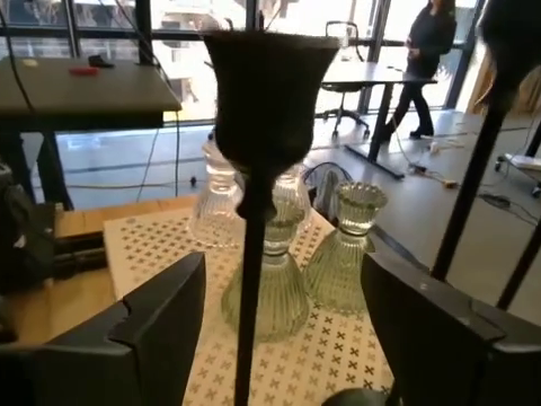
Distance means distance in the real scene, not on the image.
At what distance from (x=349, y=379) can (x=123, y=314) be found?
0.213 m

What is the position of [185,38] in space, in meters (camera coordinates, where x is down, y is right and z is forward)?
(-1.490, -0.776, 3.277)

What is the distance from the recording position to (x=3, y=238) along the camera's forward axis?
1.485 ft

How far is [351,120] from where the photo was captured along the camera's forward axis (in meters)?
4.138

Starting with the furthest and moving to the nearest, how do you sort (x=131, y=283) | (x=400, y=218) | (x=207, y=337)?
(x=400, y=218) → (x=131, y=283) → (x=207, y=337)

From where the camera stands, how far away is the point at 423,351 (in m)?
0.076

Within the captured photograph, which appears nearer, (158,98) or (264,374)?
(264,374)

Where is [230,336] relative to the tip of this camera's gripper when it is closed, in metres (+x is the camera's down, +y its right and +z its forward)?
(0.077, -0.035, 0.150)

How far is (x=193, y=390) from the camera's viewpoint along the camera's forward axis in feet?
0.724

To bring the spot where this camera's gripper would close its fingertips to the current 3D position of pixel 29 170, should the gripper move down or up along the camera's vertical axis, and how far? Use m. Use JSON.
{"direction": "up", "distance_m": 0.092}

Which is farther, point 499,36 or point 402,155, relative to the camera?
point 402,155

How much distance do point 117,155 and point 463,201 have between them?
3.198 m

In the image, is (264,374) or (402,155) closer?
(264,374)

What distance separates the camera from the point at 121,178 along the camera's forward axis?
262.8cm

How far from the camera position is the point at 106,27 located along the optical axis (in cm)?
304.6

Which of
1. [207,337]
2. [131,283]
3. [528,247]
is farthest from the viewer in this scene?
[131,283]

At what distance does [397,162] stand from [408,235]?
1.175 meters

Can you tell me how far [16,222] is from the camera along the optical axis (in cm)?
45.7

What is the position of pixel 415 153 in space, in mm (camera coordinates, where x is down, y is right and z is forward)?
(-463, 1360, 3493)

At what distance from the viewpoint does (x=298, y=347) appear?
257 millimetres

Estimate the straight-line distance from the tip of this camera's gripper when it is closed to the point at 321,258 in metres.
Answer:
0.200

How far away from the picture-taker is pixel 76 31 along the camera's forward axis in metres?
2.966

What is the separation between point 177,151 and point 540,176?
2.905 metres

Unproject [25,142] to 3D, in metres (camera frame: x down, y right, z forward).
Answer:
(-0.135, -0.548, 0.788)

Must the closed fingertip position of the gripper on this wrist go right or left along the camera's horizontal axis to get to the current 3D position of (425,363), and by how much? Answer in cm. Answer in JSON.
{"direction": "right", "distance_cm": 2.5}

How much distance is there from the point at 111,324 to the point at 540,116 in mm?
5720

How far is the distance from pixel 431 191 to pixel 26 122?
2.738 meters
